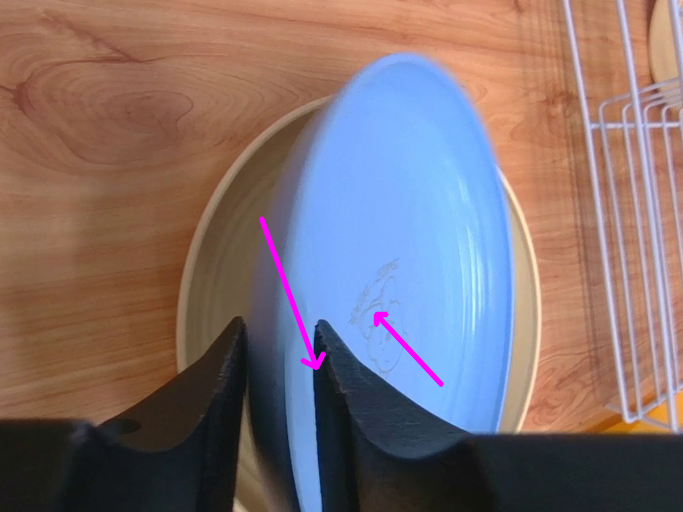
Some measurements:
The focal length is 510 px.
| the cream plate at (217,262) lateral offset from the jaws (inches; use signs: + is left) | +1 |
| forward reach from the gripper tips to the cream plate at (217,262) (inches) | 2 |
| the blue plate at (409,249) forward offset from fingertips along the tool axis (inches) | 2 |
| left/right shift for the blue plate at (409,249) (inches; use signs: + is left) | -2 |
